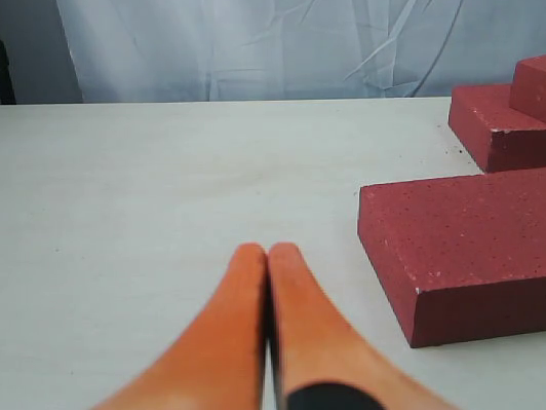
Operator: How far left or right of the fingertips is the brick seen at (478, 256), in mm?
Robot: 139 right
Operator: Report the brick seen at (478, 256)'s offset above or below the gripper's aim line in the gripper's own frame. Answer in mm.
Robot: 109 down
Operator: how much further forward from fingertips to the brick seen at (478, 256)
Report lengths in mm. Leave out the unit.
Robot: 184
